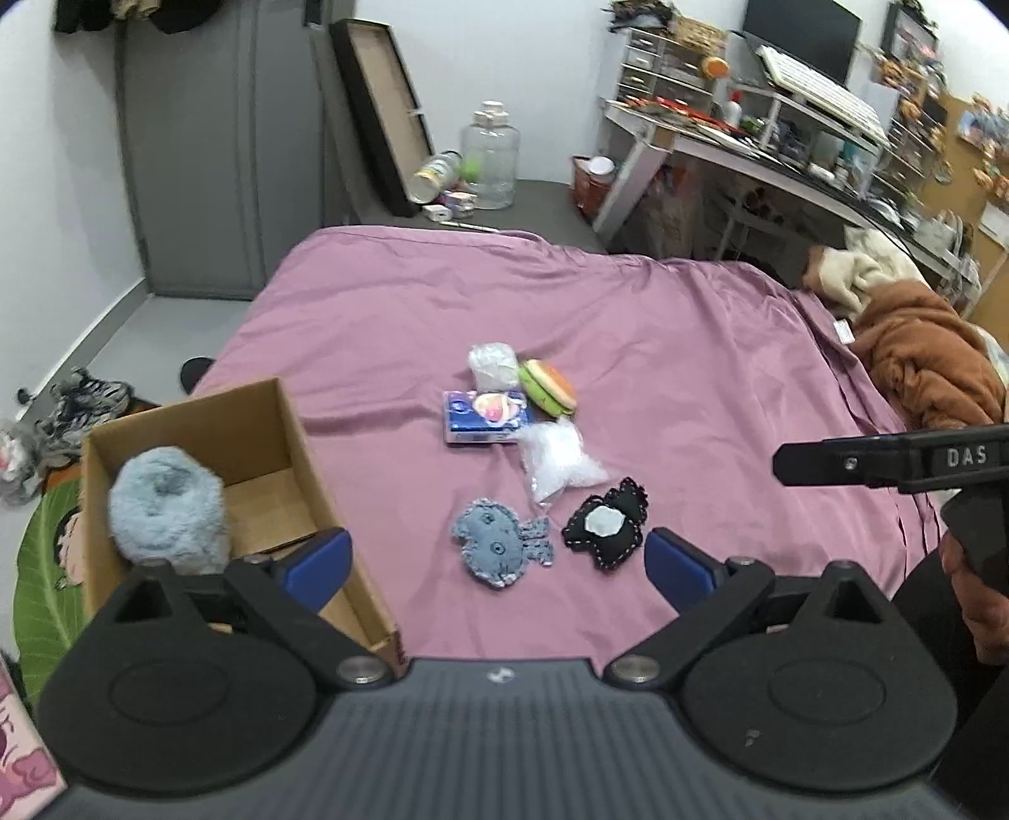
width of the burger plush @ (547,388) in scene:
3.6 centimetres
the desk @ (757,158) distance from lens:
61.0 centimetres
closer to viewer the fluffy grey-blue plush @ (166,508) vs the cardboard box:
the fluffy grey-blue plush
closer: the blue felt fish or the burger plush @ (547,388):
the blue felt fish
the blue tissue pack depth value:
40.0 centimetres
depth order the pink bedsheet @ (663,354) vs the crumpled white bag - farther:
the pink bedsheet
